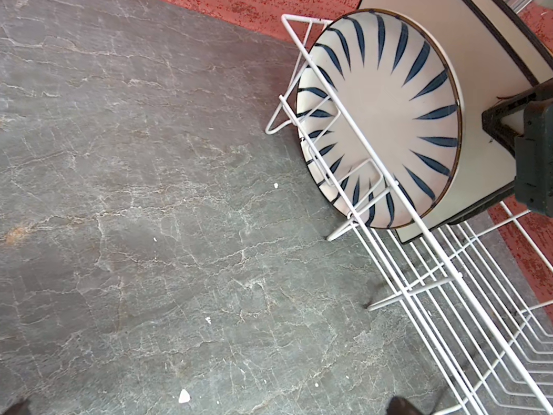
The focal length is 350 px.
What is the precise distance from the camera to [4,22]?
317mm

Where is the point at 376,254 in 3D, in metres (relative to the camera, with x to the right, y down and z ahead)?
(0.115, 0.055, 0.463)

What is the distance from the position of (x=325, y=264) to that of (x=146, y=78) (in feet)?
0.93

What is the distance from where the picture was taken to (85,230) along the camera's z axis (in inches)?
10.51

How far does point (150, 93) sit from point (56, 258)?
21.1 centimetres

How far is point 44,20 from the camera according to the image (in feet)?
1.14

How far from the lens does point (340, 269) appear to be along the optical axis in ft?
1.37

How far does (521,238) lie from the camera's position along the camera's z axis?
0.73 m

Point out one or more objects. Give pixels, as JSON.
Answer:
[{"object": "white wire dish rack", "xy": [526, 341]}]

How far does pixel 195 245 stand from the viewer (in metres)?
0.32

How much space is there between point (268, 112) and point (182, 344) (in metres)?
0.32

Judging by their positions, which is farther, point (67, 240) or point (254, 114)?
point (254, 114)

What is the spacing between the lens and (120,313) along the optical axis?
253 mm

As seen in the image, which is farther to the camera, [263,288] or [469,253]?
[469,253]

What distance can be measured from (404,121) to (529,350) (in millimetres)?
380

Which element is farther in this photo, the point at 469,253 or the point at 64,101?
the point at 469,253

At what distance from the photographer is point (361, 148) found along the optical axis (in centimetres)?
41.0

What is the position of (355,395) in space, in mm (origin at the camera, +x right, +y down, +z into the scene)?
(68, 162, 343)
